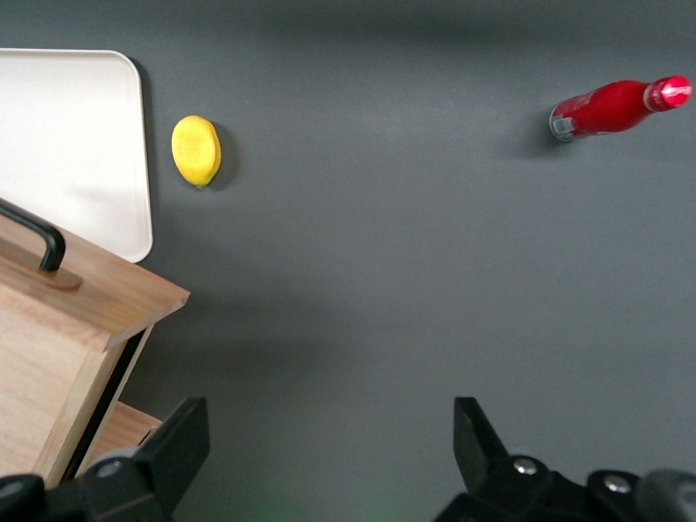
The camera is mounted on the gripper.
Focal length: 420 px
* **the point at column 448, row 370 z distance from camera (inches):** 24
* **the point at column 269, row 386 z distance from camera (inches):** 24
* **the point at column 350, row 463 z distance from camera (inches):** 25
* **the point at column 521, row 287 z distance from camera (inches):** 23
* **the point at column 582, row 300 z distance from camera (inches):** 23
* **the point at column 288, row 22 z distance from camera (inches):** 21
